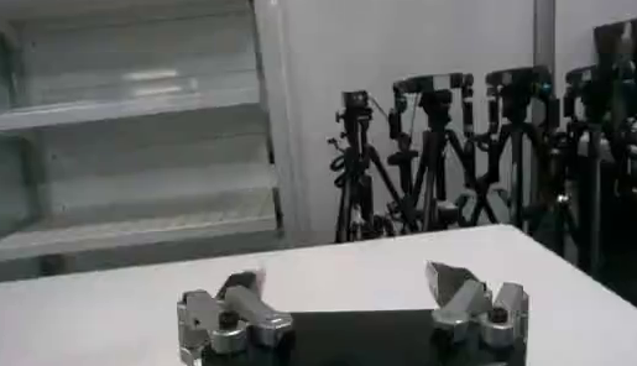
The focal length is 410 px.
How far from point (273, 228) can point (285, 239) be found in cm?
11.4

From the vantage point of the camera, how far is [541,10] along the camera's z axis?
1650 mm

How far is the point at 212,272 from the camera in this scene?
27.29 inches

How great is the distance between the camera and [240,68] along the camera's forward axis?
60.51 inches

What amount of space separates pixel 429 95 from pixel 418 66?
46.6cm

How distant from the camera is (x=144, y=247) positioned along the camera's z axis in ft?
5.131

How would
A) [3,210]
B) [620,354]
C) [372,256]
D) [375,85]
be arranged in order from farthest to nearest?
1. [375,85]
2. [3,210]
3. [372,256]
4. [620,354]

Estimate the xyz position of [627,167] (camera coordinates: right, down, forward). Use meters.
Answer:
(0.923, -0.046, 1.166)

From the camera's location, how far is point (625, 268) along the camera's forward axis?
1328 mm

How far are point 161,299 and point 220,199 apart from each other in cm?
86.0

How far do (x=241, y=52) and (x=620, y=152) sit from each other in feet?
4.244

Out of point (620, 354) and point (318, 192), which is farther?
point (318, 192)

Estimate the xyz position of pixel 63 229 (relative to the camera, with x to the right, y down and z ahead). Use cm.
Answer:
(-81.2, 14.9, 133.9)

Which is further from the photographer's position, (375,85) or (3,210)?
(375,85)

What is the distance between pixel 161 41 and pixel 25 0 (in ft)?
1.338

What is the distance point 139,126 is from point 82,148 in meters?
0.228

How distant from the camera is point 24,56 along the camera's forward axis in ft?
4.966

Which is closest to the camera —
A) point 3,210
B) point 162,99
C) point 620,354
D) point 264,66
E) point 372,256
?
point 620,354

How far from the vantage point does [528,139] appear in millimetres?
1308

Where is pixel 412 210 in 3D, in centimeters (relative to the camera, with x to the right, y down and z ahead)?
(29.8, 8.8, 128.5)

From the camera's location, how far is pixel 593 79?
125.9 cm

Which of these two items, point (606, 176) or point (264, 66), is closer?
point (264, 66)

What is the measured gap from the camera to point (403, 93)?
1.258 meters
